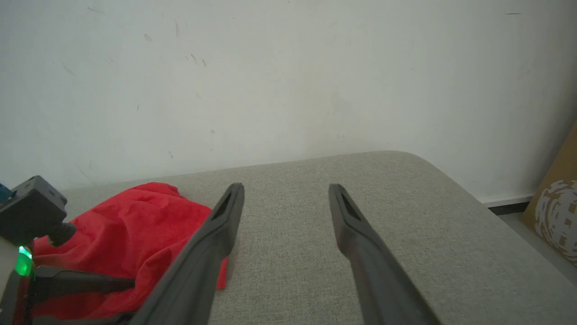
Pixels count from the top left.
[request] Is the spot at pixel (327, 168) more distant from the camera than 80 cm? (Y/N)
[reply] N.
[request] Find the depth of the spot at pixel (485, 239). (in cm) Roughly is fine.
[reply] 25 cm.
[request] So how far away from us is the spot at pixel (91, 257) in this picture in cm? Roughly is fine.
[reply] 22 cm from the camera.
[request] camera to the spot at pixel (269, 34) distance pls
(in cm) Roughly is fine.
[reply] The depth is 44 cm.
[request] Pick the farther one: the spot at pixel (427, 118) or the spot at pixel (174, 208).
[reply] The spot at pixel (427, 118) is deeper.
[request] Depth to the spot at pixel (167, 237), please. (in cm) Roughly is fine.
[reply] The depth is 26 cm.
